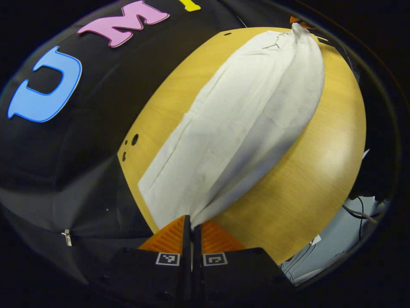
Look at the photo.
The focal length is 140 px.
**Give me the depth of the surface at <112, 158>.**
0.565 meters

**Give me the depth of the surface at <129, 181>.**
0.412 meters

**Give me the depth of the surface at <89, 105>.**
0.338 meters

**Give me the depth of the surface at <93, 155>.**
0.464 meters

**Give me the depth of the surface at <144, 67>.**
0.423 meters

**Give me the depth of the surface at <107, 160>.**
0.540 meters

